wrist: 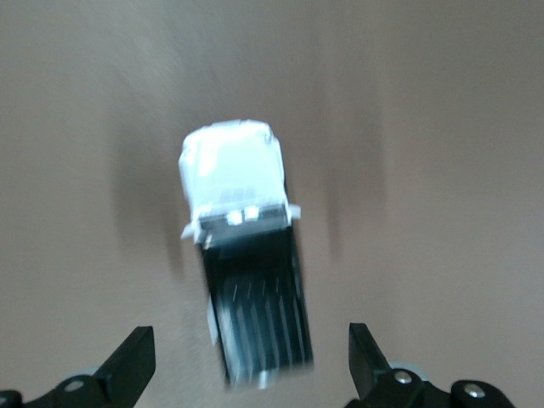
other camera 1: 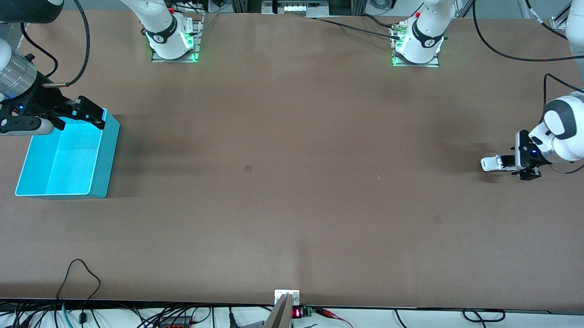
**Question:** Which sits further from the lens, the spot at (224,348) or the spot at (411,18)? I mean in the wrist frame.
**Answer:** spot at (411,18)

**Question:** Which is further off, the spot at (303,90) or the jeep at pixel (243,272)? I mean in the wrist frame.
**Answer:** spot at (303,90)

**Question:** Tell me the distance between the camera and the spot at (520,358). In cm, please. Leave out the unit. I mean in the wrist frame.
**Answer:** 23.1

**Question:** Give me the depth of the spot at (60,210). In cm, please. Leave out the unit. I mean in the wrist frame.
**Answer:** 18.0

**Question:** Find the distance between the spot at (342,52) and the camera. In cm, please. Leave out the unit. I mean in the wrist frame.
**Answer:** 19.4

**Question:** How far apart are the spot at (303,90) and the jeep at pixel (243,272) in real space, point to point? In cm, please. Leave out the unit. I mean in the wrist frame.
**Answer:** 11.2

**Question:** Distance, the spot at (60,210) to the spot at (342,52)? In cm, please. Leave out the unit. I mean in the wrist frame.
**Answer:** 18.4

